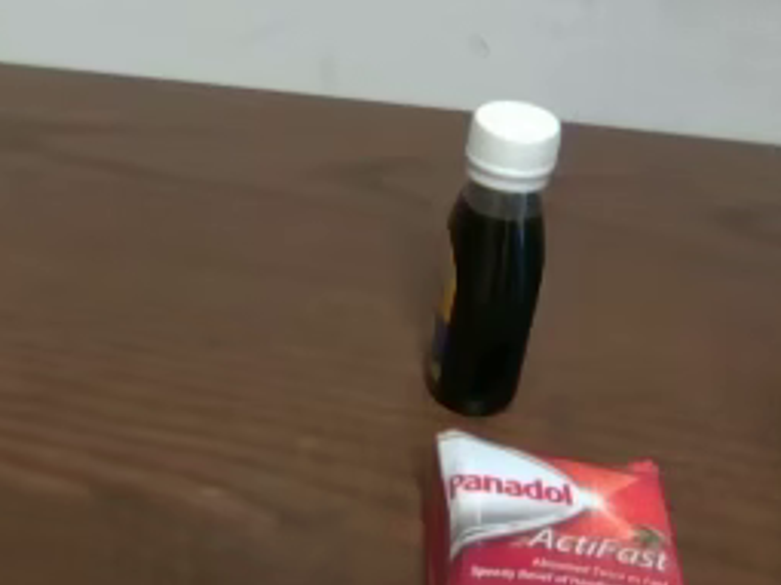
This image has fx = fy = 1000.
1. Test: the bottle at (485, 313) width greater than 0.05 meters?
No
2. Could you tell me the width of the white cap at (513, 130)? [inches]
It's about 1.1 inches across.
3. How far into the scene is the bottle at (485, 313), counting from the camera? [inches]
I'd estimate 13.6 inches.
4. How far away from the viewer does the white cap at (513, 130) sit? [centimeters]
Depth: 31.9 centimeters.
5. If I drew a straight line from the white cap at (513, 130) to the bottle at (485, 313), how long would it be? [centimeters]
They're about 6.6 centimeters apart.
